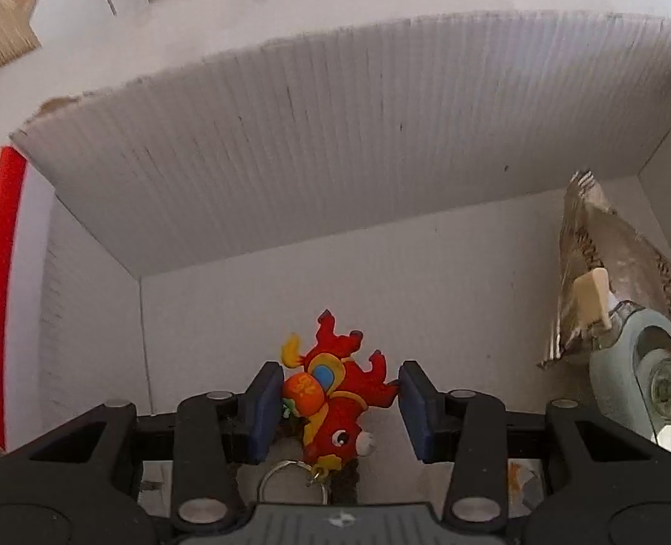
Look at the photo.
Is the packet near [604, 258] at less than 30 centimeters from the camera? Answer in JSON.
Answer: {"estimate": true}
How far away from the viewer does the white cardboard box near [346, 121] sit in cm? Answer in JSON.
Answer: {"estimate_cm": 15.5}
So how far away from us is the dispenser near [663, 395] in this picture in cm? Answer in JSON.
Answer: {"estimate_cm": 11.4}
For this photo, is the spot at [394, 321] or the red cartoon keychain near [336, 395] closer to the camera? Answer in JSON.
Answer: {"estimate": "red cartoon keychain near [336, 395]"}
